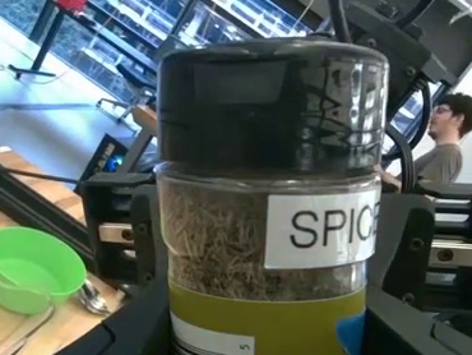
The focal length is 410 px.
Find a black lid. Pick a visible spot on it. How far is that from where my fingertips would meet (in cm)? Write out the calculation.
Where the fingertips would meet: at (259, 283), depth: about 11.0 cm
Black lid: at (273, 102), depth: about 6.4 cm
Ahead = object depth - fingertip depth = 6.4 - 11.0 = -4.6 cm
Right of the fingertips: about -0.2 cm
Down from the fingertips: about -3.6 cm
Distance = sqrt(ahead^2 + right^2 + down^2) = sqrt((-4.6)^2 + (-0.2)^2 + (-3.6)^2) = 5.8 cm
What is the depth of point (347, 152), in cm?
6.7
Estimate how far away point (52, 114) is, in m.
3.72
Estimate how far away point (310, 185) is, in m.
0.07
